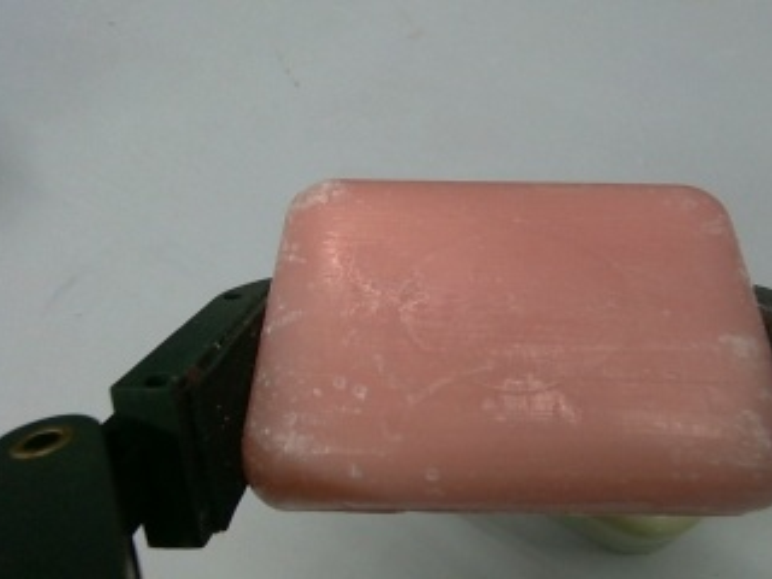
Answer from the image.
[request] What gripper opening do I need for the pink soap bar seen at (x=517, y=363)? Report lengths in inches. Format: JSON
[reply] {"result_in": 1.9}
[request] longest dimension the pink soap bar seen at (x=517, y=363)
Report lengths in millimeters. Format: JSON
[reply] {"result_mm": 71}
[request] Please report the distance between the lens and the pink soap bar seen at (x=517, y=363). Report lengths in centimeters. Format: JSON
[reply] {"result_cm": 7.0}
